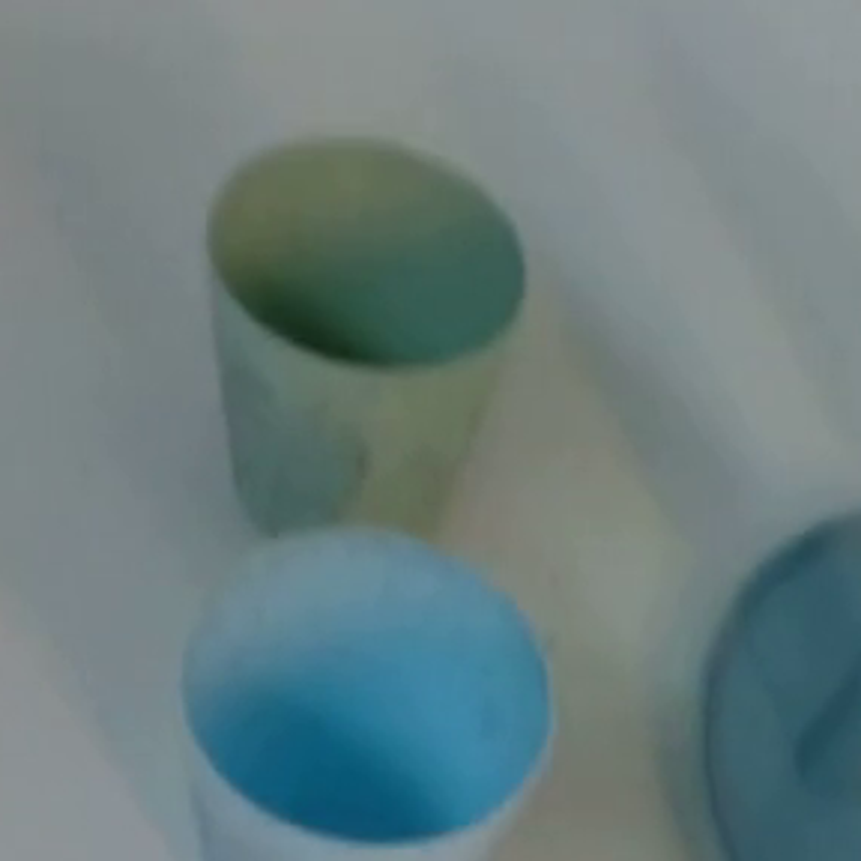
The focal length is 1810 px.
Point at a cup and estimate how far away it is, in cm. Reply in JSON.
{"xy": [369, 273], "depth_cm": 47.1}
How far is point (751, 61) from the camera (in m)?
0.632
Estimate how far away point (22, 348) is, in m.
0.496
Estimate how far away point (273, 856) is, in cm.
35.4
